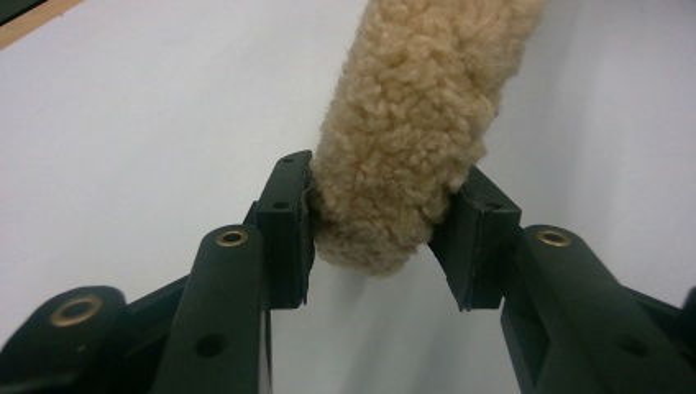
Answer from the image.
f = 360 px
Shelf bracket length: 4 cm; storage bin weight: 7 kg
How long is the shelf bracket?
4 cm
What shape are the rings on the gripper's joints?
round
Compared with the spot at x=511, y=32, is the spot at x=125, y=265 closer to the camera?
No.
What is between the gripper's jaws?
a fuzzy tan object
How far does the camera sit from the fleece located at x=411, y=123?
Roughly 8.1cm.
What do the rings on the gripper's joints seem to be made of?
metal
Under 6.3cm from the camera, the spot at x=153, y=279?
No.
